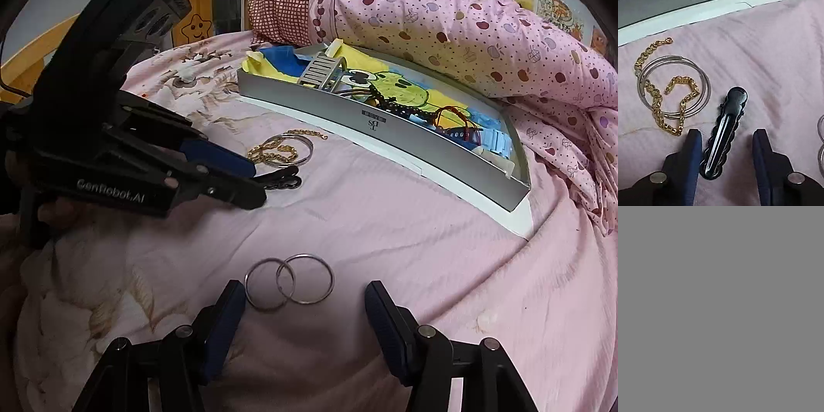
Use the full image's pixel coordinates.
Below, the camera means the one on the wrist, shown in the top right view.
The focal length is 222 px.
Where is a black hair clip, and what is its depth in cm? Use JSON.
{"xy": [723, 132], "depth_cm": 12.1}
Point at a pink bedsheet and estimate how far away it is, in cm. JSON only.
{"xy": [795, 53], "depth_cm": 17.1}
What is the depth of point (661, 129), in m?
0.12
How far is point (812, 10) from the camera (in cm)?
21.4
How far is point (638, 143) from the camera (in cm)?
10.9
